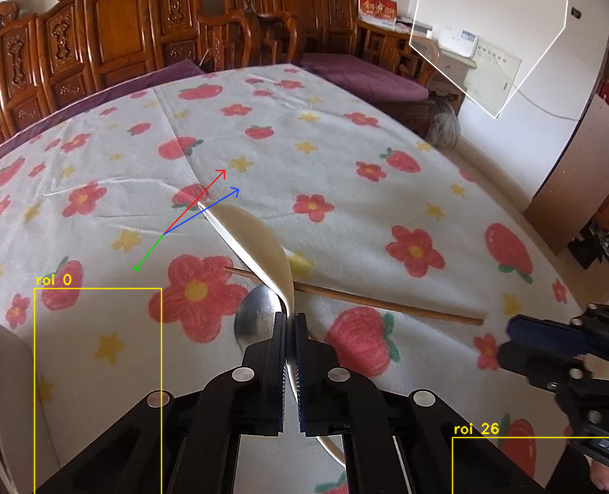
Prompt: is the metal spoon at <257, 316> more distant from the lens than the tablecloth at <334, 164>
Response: nope

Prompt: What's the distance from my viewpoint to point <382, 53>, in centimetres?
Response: roughly 104.5 cm

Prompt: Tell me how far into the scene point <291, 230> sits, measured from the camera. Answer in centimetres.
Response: roughly 22.1 cm

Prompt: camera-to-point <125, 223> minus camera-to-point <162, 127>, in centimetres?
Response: roughly -10.6 cm

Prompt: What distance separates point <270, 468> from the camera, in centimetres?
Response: roughly 11.4 cm

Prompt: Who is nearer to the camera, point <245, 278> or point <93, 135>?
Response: point <245, 278>

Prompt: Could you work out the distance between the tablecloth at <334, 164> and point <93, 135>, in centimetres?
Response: roughly 35.6 cm

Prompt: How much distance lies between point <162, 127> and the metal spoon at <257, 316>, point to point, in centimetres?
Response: roughly 30.6 cm

